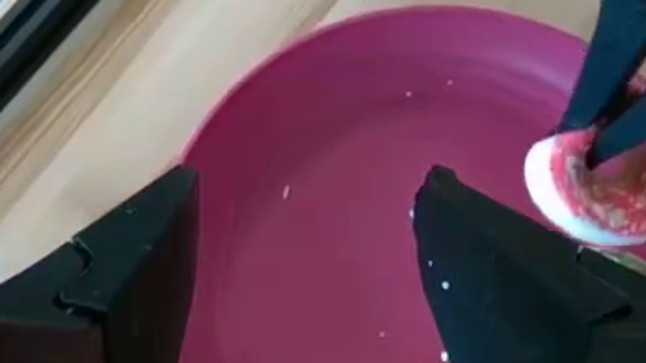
<question>you need to point at the donut at (615, 203) - up or down in your camera picture?</question>
<answer>down</answer>
<question>Along the approach axis only, how far from the fingertips to the pink plate at (416, 88)? In centimetres, please.</question>
<answer>13.2 cm</answer>
<question>Is the donut at (615, 203) still farther away than 3 cm along the line the tool tip is pointing?</question>
<answer>yes</answer>
